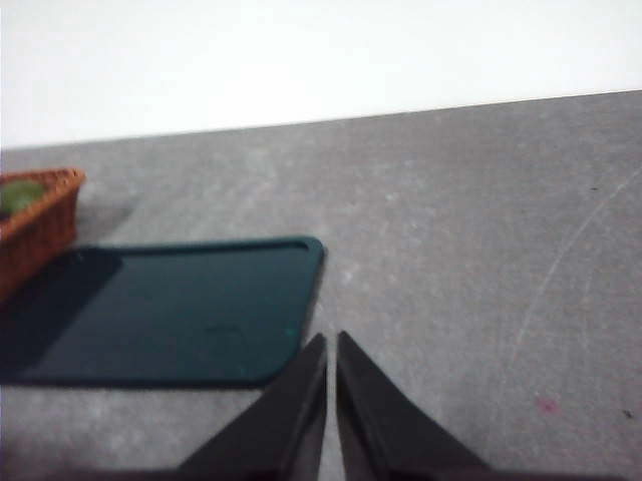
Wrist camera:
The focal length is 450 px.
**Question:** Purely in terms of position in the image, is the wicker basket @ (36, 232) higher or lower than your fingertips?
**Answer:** higher

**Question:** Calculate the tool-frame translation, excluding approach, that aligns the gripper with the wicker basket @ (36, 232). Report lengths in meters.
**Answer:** left by 0.268 metres, down by 0.073 metres

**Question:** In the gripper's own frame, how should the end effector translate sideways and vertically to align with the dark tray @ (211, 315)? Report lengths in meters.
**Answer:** left by 0.089 metres, down by 0.103 metres

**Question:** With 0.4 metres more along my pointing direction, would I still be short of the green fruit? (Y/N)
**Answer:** N

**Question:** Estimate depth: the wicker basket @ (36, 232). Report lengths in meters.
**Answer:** 0.417 metres

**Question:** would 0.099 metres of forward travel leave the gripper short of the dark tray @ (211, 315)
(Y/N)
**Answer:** Y

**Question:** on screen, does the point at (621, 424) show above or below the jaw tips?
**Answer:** below

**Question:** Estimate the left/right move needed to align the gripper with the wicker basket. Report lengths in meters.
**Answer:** left by 0.268 metres

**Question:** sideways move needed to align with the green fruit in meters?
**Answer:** left by 0.300 metres

